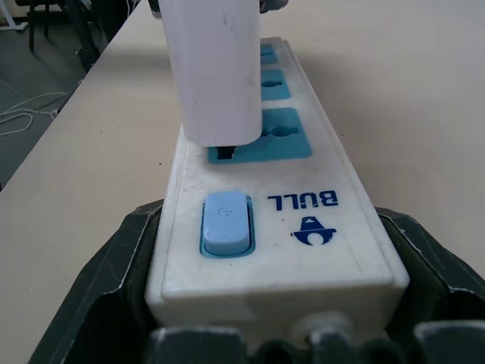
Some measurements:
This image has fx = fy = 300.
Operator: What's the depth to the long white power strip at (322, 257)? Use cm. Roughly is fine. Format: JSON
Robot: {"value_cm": 6}
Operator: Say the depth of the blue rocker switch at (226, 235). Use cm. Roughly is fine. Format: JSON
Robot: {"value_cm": 7}
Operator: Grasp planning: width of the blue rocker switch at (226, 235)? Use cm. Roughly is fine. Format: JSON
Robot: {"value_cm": 1}
